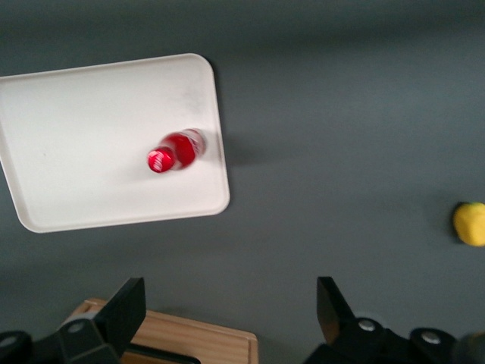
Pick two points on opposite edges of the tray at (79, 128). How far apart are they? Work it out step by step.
Actual span: about 26.8 cm
Edge pixels: (100, 65), (120, 223)
Span in the image = sqrt((120 - 100)^2 + (223 - 65)^2) = 159 px
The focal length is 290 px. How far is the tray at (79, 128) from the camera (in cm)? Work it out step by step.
Distance from the camera = focal length * actual span / span in the image = 290 * 26.8 / 159 = 48.9 cm
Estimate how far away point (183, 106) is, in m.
0.477
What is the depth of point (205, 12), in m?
0.446
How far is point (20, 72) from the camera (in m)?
0.463
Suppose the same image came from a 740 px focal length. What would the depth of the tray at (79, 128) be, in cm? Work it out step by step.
Distance from the camera = focal length * actual span / span in the image = 740 * 26.8 / 159 = 124.7 cm
